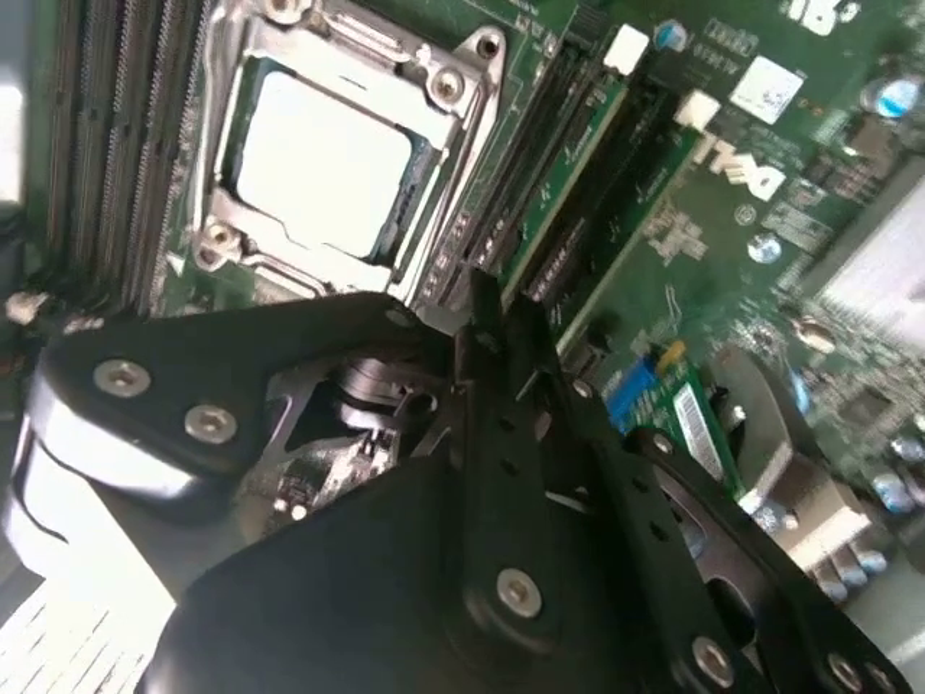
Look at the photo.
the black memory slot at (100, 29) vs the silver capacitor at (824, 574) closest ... the black memory slot
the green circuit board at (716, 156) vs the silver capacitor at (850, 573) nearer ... the green circuit board
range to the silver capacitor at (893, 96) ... 13 centimeters
